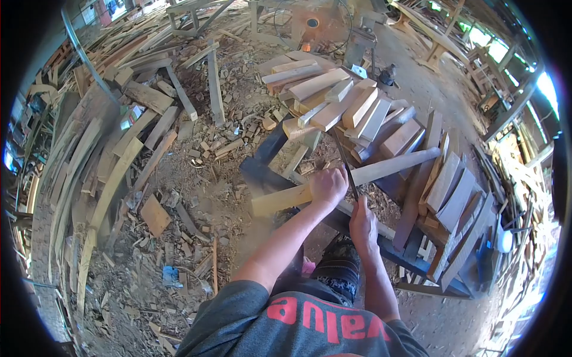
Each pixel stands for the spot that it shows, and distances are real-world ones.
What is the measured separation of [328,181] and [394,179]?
24.5cm

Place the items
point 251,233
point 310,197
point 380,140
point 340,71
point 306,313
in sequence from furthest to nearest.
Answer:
1. point 251,233
2. point 340,71
3. point 380,140
4. point 310,197
5. point 306,313

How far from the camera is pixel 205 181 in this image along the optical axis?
47.48 inches

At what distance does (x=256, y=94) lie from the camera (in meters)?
1.50

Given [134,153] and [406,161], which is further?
[134,153]

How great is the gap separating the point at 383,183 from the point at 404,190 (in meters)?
0.08

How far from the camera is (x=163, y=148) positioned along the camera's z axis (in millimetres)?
1234

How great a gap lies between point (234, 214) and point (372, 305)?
3.161ft

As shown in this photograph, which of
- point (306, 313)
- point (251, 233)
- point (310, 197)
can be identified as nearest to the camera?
point (306, 313)

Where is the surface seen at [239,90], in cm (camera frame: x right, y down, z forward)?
(-43.1, -83.1, 152.7)

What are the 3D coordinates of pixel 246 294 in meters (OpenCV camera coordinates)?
(-0.056, 0.163, 0.220)

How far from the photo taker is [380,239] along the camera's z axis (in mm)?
446

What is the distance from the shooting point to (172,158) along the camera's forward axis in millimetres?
1243

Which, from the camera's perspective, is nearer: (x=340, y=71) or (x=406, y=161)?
(x=406, y=161)

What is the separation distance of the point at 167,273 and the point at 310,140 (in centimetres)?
130.6

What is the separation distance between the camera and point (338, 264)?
1.852 feet

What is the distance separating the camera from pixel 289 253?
340mm

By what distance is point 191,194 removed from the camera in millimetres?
1160

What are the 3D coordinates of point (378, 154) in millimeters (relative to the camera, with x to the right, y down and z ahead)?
(281, -75, 503)

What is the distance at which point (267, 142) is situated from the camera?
0.53 m

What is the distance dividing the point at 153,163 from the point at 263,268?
1392mm

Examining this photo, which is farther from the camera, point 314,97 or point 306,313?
point 314,97

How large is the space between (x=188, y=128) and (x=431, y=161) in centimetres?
160.8
